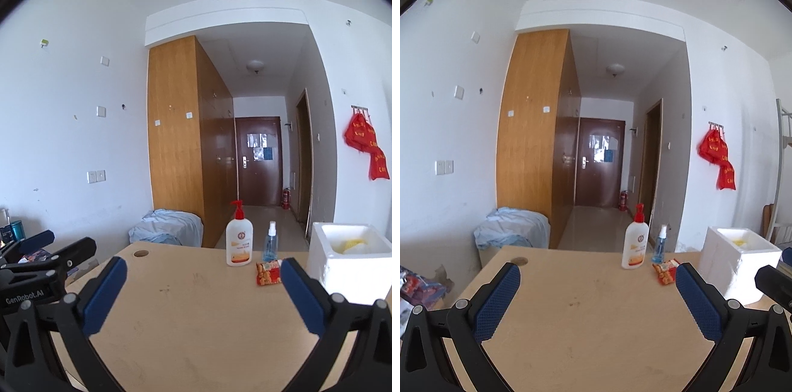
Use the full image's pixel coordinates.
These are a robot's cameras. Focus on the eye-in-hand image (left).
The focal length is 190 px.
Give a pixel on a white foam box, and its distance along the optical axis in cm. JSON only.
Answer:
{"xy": [353, 265], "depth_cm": 19.6}

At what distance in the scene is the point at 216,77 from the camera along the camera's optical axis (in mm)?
2350

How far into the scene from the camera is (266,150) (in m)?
3.777

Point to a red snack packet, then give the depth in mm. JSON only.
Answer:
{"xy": [268, 273], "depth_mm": 424}

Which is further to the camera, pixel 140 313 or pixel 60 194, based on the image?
pixel 60 194

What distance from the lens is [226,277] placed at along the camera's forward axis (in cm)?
46.6

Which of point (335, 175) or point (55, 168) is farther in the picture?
point (335, 175)

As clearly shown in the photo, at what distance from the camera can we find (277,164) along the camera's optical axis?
3753 mm

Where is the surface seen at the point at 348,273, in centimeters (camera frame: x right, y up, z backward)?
(24.5, -12.2, -20.2)

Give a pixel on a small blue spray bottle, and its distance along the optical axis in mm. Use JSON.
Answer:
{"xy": [270, 244], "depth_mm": 502}

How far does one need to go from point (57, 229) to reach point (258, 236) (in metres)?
2.367

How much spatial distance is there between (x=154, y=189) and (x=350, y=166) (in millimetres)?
1972

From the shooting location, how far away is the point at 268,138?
370.7 cm

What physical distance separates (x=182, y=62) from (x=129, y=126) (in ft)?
2.985

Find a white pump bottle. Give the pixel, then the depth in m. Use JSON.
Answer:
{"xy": [239, 241], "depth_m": 0.496}

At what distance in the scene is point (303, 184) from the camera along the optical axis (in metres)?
2.621

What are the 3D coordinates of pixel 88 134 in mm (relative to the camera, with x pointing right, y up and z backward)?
(-796, 464, -1157)

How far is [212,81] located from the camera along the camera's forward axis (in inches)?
84.62

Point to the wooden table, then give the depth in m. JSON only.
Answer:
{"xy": [191, 325], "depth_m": 0.302}

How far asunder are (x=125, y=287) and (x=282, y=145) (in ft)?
13.268

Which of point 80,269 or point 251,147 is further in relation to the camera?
point 251,147

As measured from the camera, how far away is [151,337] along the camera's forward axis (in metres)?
0.270
